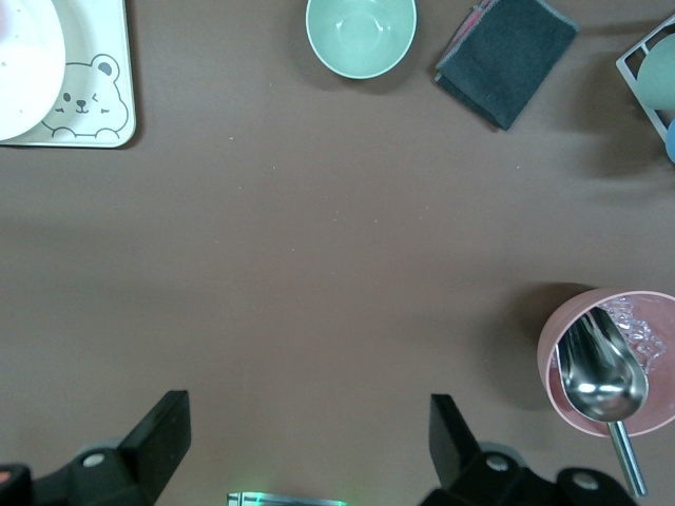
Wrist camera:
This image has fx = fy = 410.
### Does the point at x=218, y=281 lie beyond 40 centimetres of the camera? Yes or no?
Yes.

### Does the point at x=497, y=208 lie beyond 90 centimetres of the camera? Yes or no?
No.

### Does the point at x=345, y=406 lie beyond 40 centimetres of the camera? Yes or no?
Yes.

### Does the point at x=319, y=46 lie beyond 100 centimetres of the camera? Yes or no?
No.

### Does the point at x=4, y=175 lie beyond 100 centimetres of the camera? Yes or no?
No.

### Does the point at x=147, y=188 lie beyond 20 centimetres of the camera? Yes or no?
Yes.

